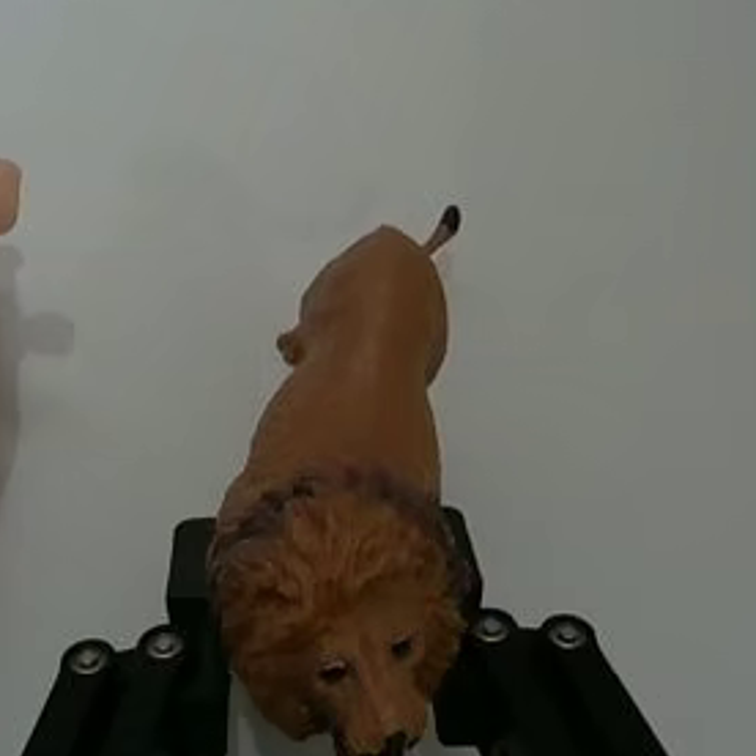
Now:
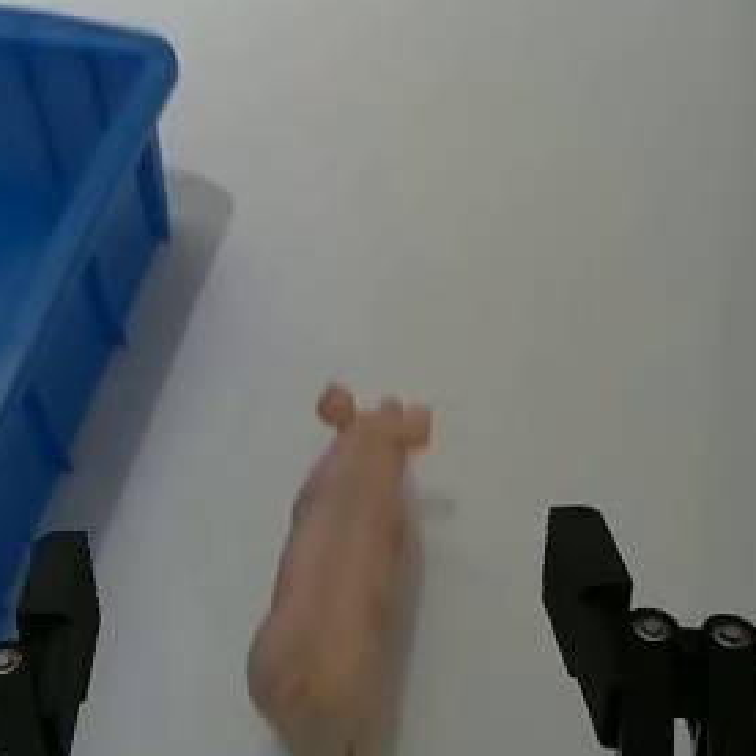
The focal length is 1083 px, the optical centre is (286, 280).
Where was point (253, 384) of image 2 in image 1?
out of view
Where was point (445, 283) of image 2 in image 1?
[91, 13]
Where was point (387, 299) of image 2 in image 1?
[0, 28]
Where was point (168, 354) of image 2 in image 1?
out of view
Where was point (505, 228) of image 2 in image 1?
out of view
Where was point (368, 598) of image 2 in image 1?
out of view
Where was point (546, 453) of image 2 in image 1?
[217, 261]
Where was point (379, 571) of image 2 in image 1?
out of view
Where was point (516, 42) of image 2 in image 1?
out of view
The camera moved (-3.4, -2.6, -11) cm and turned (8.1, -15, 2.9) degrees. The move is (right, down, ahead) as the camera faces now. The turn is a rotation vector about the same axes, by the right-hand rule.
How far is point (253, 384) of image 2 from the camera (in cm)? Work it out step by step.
In image 1: out of view, so can't triangulate
Depth by eye ~ 34.2 cm
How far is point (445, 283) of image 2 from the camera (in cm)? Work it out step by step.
In image 1: (91, 13)
Lens distortion: small
With the camera's turn undone = (91, 13) rotated by (-8.1, 15, -2.9) degrees = (369, 177)
Disparity in y = 177 - 283 = -106 px
Pixels from centre = 177 - 280 = -103 px
Depth = (focal length * move down - pixels from centre * move ahead) / disparity = (1083 * (-2.6) - (-103) * (-11)) / (-106) = (-2815.8 - 1133) / (-106) = -3948.8 / (-106) = 37.3 cm
